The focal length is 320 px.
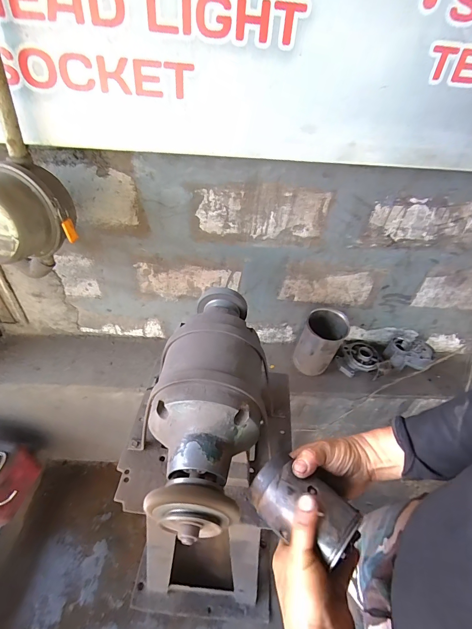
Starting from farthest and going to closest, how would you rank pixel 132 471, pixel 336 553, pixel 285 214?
pixel 285 214 > pixel 132 471 > pixel 336 553

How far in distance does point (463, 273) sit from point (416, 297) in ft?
0.46

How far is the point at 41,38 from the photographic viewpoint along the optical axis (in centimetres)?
50.9

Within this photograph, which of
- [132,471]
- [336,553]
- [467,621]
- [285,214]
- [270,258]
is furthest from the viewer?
[270,258]

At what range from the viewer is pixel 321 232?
83.0 centimetres

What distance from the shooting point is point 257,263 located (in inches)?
34.91

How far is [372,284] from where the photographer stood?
943mm

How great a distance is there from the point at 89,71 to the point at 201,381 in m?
0.55

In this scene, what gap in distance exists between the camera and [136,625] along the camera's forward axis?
93.8cm

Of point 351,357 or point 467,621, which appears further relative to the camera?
point 351,357

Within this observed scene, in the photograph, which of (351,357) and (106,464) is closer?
(351,357)

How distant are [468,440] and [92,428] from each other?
3.659 ft

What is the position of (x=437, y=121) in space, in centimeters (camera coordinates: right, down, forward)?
(39.2, -37.5, 61.4)

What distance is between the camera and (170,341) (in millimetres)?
520

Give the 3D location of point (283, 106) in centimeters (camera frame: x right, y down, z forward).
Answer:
(10.1, -44.0, 67.0)

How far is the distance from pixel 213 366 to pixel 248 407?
7.2cm

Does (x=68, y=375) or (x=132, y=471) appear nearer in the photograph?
(x=132, y=471)

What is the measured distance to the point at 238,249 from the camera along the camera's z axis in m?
0.85

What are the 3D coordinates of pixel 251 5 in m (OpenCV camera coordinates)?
(0.024, -0.487, 0.497)

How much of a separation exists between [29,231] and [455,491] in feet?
2.25

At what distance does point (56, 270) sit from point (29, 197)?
38.2 centimetres

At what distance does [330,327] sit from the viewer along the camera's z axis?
969 mm

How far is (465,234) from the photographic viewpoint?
2.773ft
